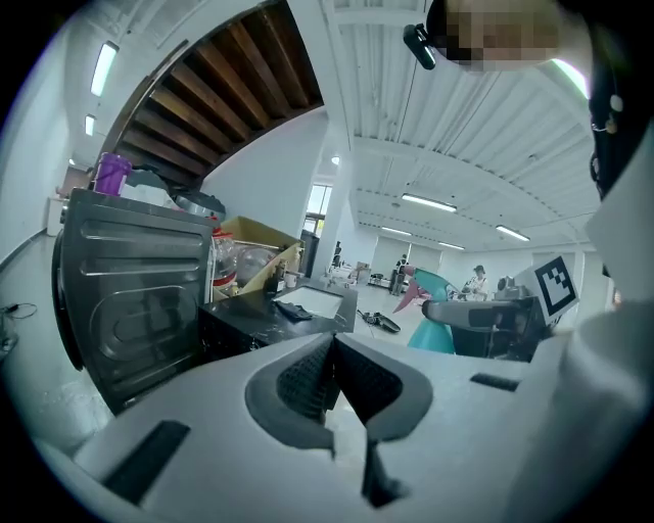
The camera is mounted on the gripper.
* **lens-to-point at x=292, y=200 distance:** 1.5 metres.
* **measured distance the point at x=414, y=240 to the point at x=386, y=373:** 5.4 metres.
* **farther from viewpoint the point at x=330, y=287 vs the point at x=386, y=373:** The point at x=330, y=287.
